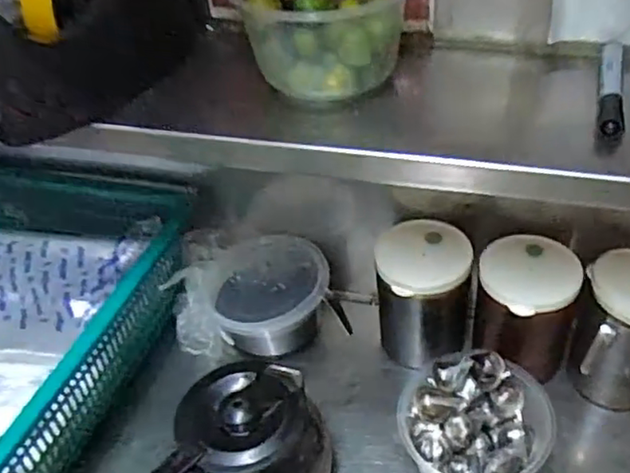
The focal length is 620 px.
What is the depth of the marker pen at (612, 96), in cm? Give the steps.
Edges: (611, 41), (611, 139)
Physical size across the view: about 7.4 cm
Apparent size = 139 - 41 = 98 px
Depth = focal length * physical size / apparent size = 620 * 7.4 / 98 = 46.8 cm
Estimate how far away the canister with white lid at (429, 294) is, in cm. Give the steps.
Edges: (419, 218), (419, 368)
Physical size across the view: about 16.5 cm
Apparent size = 368 - 218 = 150 px
Depth = focal length * physical size / apparent size = 620 * 16.5 / 150 = 68.2 cm
